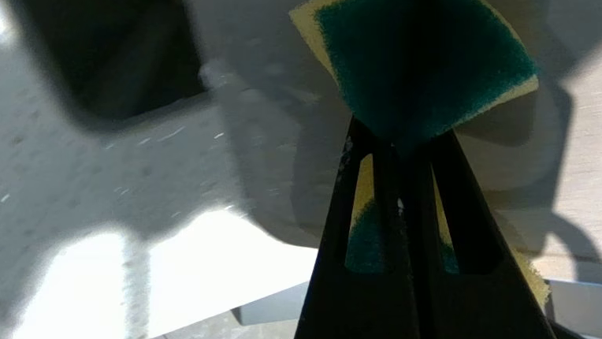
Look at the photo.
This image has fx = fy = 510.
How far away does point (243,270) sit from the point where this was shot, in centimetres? 24.2
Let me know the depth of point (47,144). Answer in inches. 8.2
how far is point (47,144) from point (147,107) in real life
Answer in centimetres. 4.0
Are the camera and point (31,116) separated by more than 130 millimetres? yes
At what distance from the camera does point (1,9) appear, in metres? 0.185
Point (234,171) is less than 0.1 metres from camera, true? no
